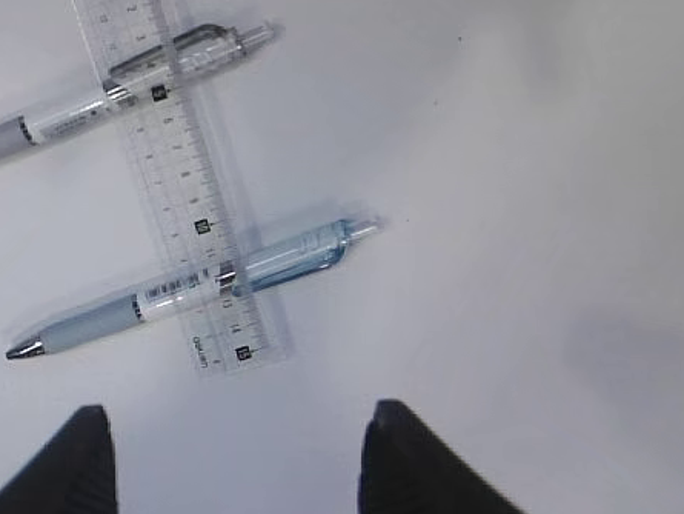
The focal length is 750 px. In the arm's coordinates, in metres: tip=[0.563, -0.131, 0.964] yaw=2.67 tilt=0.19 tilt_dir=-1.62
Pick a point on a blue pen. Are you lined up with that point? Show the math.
Blue pen: pixel (309, 253)
Where the gripper would land: (259, 222)
Error right in the picture ≈ 0.018 m
Error up in the picture ≈ -0.010 m
Picture right, in the arm's axes = (cos(yaw), sin(yaw)) = (cos(2.67), sin(2.67)) = (-0.891, 0.454)
Picture up, in the arm's axes = (-sin(yaw), cos(yaw)) = (-0.454, -0.891)
Move = error right × picture right + error up × picture up = 0.018 × (-0.891, 0.454) + (-0.010) × (-0.454, -0.891) = (-0.011, 0.017) m
Target = tip + move = (0.563, -0.131) + (-0.011, 0.017) = (0.552, -0.114) m
Length of the move = √((-0.011)² + 0.017²) = 0.02025 m
Lined up (within 0.02 m)? 0.02025 ≥ 0.02, so no
